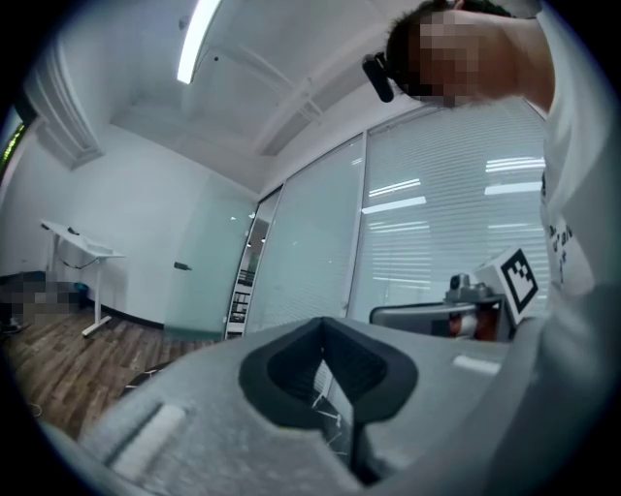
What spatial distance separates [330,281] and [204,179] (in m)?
2.31

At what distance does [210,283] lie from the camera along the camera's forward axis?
176.7 cm

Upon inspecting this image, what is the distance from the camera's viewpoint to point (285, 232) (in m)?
1.26

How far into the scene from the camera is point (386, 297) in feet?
1.76

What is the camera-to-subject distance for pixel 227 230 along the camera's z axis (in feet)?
6.50

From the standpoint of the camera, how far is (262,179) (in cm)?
257.0

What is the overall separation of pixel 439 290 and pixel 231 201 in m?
2.52

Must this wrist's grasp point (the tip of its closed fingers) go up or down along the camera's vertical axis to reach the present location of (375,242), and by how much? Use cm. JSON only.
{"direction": "up", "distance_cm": 7.0}

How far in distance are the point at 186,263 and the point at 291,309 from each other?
167.7 cm

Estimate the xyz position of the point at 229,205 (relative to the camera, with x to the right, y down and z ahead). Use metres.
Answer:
(-1.327, -0.621, 2.003)

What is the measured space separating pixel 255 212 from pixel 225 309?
1.62 meters

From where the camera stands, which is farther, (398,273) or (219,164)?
(219,164)

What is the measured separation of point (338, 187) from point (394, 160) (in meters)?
0.39

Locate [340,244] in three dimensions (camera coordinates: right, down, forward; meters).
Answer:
(0.127, -0.009, 0.781)

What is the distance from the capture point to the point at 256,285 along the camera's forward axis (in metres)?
1.37

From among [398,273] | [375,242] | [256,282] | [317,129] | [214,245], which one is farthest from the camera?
[214,245]

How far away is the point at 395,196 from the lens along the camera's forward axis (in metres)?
0.64

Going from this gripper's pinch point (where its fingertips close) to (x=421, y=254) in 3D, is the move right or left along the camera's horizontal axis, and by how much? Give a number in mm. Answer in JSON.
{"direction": "right", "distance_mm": 397}

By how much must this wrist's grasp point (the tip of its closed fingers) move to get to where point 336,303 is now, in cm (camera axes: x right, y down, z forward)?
(8.8, 22.6, 56.9)

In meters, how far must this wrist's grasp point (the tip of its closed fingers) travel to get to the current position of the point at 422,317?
0.08

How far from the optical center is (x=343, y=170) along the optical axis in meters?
0.97

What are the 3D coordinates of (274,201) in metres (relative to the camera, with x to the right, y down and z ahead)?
(-0.656, -0.690, 2.168)

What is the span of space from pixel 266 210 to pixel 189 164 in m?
1.45

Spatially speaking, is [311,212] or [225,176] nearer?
[311,212]

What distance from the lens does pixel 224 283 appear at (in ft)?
6.33

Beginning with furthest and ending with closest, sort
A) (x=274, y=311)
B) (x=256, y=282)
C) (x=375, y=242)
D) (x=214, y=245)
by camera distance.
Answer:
1. (x=214, y=245)
2. (x=256, y=282)
3. (x=274, y=311)
4. (x=375, y=242)

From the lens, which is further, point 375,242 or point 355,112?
point 355,112
